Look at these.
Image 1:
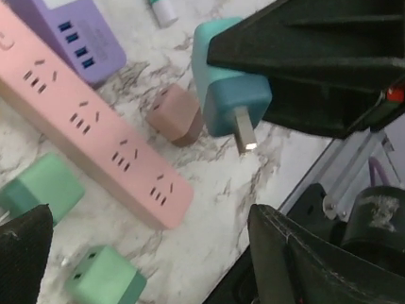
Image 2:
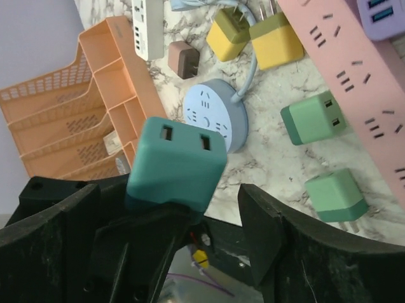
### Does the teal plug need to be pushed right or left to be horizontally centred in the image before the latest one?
right

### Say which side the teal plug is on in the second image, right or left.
right

